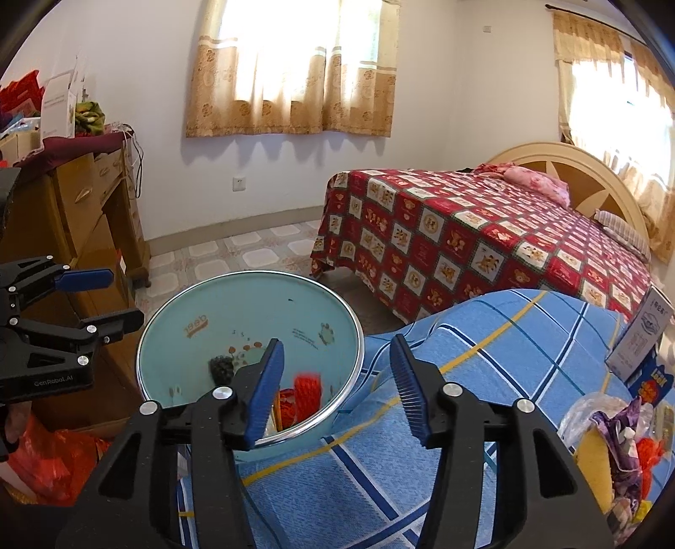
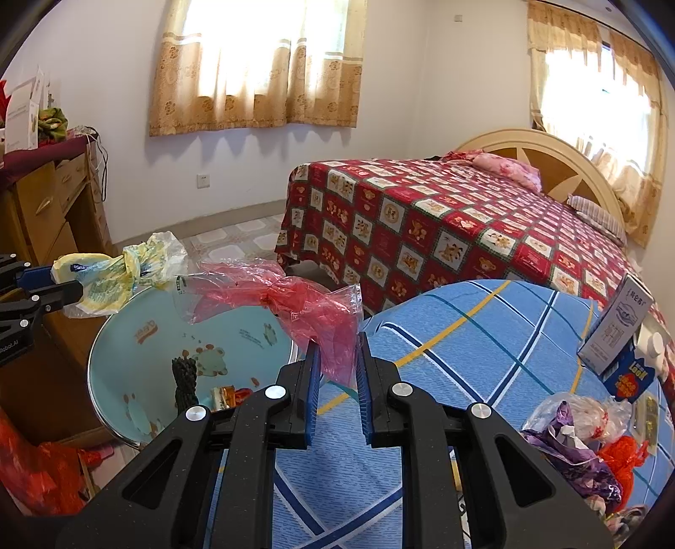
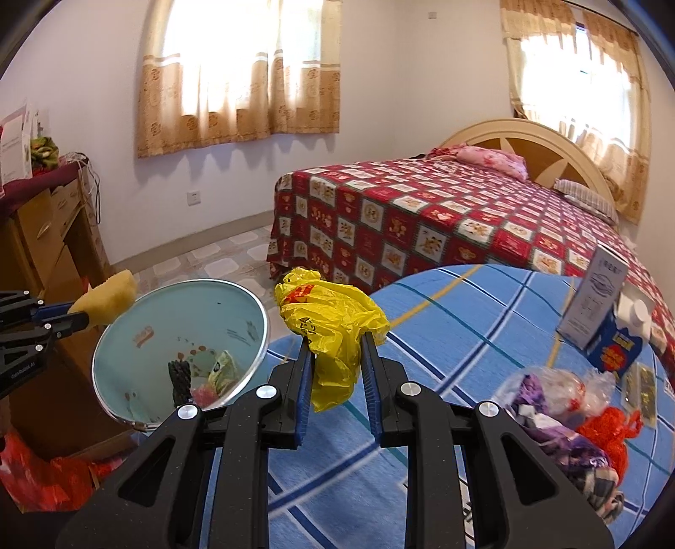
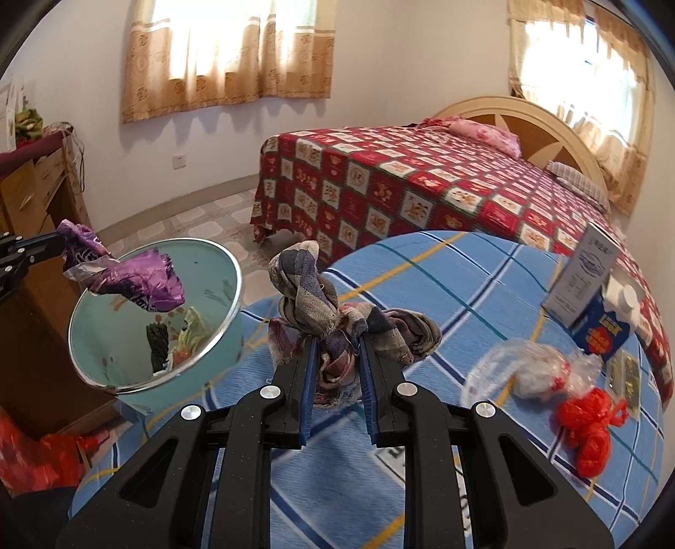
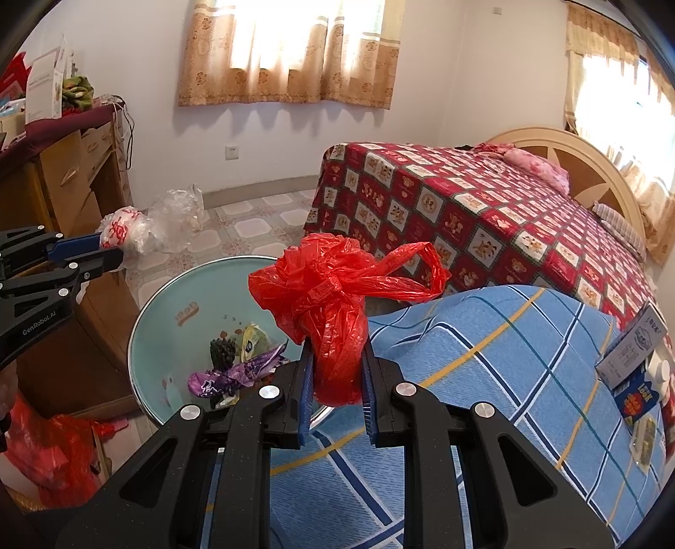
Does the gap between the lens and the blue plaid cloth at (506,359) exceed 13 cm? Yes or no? Yes.
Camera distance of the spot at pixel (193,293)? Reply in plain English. Roughly 28.0 cm from the viewpoint.
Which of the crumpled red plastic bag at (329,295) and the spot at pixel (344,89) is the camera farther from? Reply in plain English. My answer is the spot at pixel (344,89).
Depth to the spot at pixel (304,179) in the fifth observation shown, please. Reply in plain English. I'd estimate 187.5 cm.
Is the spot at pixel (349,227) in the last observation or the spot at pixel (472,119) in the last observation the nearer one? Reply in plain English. The spot at pixel (349,227) in the last observation, by the look of it.
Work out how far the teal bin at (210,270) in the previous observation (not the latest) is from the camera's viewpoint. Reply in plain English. Estimated at 31.8 cm.
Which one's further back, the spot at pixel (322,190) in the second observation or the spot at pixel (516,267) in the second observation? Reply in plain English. The more distant is the spot at pixel (322,190) in the second observation.
